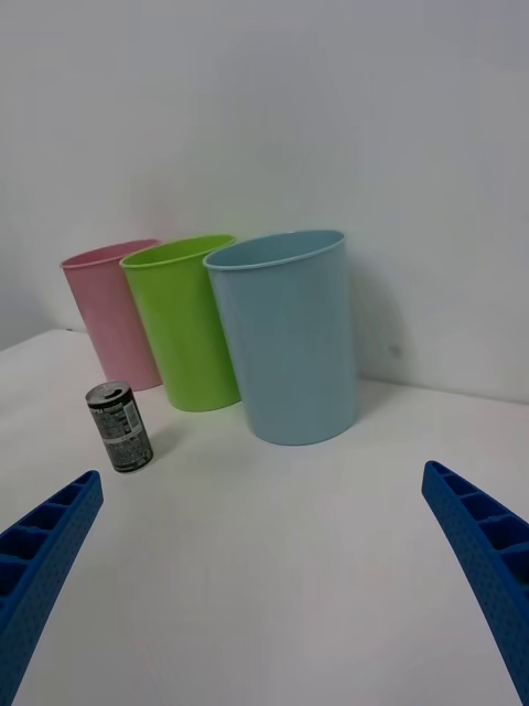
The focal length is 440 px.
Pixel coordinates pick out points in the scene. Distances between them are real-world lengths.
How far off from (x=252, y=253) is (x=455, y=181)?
246 millimetres

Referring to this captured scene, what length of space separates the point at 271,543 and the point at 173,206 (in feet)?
1.794

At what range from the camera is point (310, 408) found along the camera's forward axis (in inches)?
19.34

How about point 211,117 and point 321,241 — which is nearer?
point 321,241

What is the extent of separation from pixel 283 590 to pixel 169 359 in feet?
1.149

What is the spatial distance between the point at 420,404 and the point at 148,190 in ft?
1.806

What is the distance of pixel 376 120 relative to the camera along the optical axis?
0.474 m

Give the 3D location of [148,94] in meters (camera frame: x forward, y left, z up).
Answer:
(0.639, 0.167, 0.391)

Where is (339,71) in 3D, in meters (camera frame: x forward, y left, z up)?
(0.474, -0.089, 0.316)

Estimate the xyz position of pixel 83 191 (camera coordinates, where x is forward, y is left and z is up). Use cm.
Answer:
(83.3, 34.2, 32.0)

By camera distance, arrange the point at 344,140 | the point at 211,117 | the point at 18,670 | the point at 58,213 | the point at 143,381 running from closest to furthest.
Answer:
1. the point at 18,670
2. the point at 344,140
3. the point at 211,117
4. the point at 143,381
5. the point at 58,213

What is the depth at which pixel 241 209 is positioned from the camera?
0.634m

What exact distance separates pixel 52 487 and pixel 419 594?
1.401ft

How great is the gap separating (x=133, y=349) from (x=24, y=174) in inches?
21.16

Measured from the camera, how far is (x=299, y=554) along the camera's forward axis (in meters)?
0.374

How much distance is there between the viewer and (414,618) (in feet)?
1.006

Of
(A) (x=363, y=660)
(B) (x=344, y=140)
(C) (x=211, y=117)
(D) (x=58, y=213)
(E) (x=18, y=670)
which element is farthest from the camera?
(D) (x=58, y=213)

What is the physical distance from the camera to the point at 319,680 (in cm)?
28.2

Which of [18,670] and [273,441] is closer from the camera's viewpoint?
[18,670]

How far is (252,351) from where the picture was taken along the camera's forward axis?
1.562 feet

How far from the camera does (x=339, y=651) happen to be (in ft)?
0.971

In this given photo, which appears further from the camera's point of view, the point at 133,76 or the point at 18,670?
the point at 133,76

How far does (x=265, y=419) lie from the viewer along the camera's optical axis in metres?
0.517
